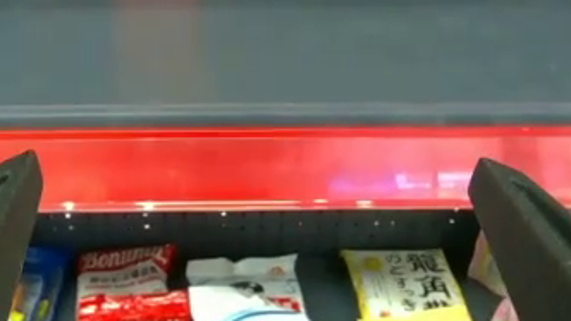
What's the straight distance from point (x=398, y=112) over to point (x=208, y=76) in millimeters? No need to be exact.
101 millimetres

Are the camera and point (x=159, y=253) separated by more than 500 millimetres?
yes

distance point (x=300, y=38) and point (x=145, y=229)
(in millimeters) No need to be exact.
442 millimetres

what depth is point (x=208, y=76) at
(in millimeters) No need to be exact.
310 millimetres

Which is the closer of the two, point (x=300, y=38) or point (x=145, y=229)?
point (x=300, y=38)

